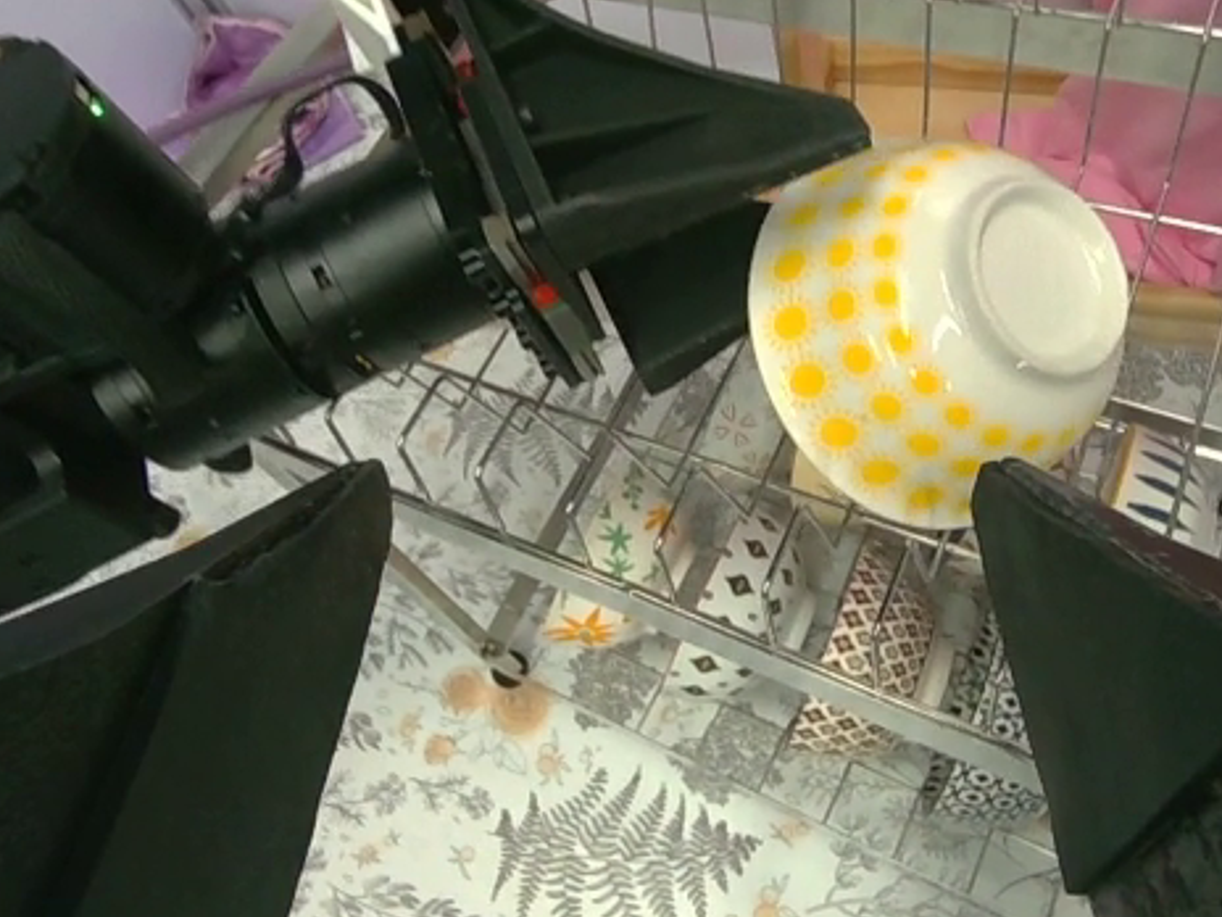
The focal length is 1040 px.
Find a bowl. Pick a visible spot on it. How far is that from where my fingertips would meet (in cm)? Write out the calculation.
Where the fingertips would meet: pixel (678, 470), depth ≈ 14.9 cm
Bowl: pixel (941, 296), depth ≈ 25.8 cm
Ahead = object depth - fingertip depth = 25.8 - 14.9 = 10.9 cm
Right of the fingertips ≈ 6.5 cm
Down from the fingertips ≈ -3.0 cm
Straight-line distance = √(ahead² + right² + down²) = √(10.9² + 6.5² + (-3.0)²) = 13.0 cm
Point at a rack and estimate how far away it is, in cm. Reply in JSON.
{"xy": [459, 422], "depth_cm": 77.0}
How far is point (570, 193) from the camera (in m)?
0.232
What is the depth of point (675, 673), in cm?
51.9
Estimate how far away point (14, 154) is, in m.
0.197
